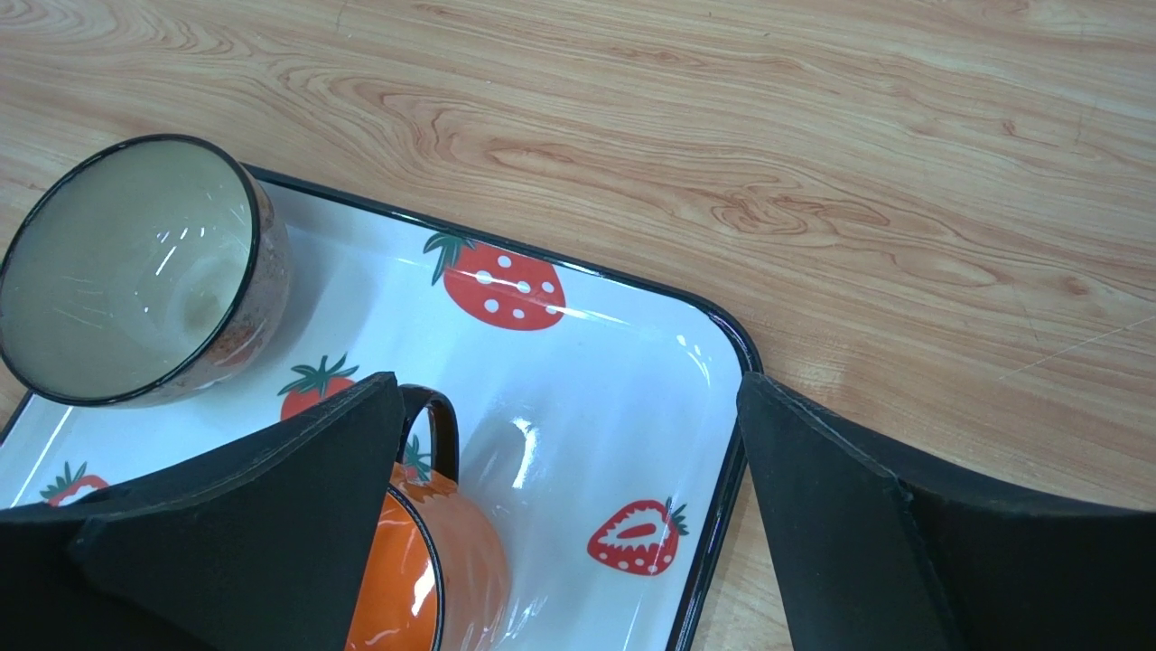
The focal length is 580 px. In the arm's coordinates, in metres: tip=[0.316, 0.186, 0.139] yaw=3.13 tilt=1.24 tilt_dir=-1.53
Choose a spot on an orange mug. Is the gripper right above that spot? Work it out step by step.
Orange mug: at (435, 584)
Where the gripper would land: (612, 453)
Offset right in the picture ≈ -0.046 m
Offset up in the picture ≈ -0.049 m
Picture right, in the arm's axes = (cos(yaw), sin(yaw)) = (cos(3.13), sin(3.13)) = (-1.000, 0.012)
Picture up, in the arm's axes = (-sin(yaw), cos(yaw)) = (-0.012, -1.000)
Move = offset right · picture right + offset up · picture up = -0.046 · (-1.000, 0.012) + (-0.049) · (-0.012, -1.000) = (0.047, 0.048) m
Target = tip + move = (0.316, 0.186) + (0.047, 0.048) = (0.363, 0.234) m
Length of the move = √(0.047² + 0.048²) = 0.067 m
Lined up (within 0.02 m)? 0.067 ≥ 0.02, so no
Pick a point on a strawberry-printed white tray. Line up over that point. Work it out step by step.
Strawberry-printed white tray: at (588, 364)
Where the gripper would land: (612, 453)
Offset right in the picture ≈ -0.010 m
Offset up in the picture ≈ 0.042 m
Picture right, in the arm's axes = (cos(yaw), sin(yaw)) = (cos(3.13), sin(3.13)) = (-1.000, 0.012)
Picture up, in the arm's axes = (-sin(yaw), cos(yaw)) = (-0.012, -1.000)
Move = offset right · picture right + offset up · picture up = -0.010 · (-1.000, 0.012) + 0.042 · (-0.012, -1.000) = (0.009, -0.042) m
Target = tip + move = (0.316, 0.186) + (0.009, -0.042) = (0.325, 0.144) m
Length of the move = √(0.009² + (-0.042)²) = 0.043 m
Already lined up (within 0.02 m)? 0.043 ≥ 0.02, so no
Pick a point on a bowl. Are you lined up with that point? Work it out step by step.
Bowl: at (146, 272)
Where the gripper would land: (612, 453)
Offset right in the picture ≈ -0.243 m
Offset up in the picture ≈ 0.097 m
Picture right, in the arm's axes = (cos(yaw), sin(yaw)) = (cos(3.13), sin(3.13)) = (-1.000, 0.012)
Picture up, in the arm's axes = (-sin(yaw), cos(yaw)) = (-0.012, -1.000)
Move = offset right · picture right + offset up · picture up = -0.243 · (-1.000, 0.012) + 0.097 · (-0.012, -1.000) = (0.242, -0.100) m
Target = tip + move = (0.316, 0.186) + (0.242, -0.100) = (0.558, 0.086) m
Length of the move = √(0.242² + (-0.100)²) = 0.262 m
Lined up (within 0.02 m)? 0.262 ≥ 0.02, so no
